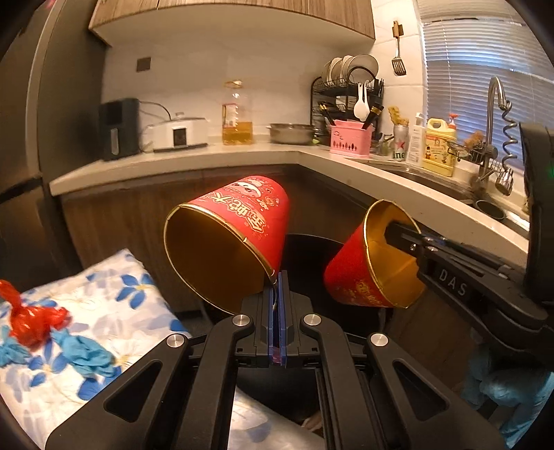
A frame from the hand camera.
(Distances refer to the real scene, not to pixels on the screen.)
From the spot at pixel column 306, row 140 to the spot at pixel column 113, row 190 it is 0.931 m.
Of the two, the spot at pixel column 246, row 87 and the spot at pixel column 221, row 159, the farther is the spot at pixel column 246, row 87.
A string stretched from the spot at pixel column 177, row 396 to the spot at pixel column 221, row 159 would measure 0.689 m.
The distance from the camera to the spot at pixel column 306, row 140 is 1.058 m.
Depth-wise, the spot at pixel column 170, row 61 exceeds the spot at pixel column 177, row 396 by 0.780 m.
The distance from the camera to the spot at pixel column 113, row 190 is 0.578 m.
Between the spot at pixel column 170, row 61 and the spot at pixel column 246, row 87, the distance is 0.490 m.
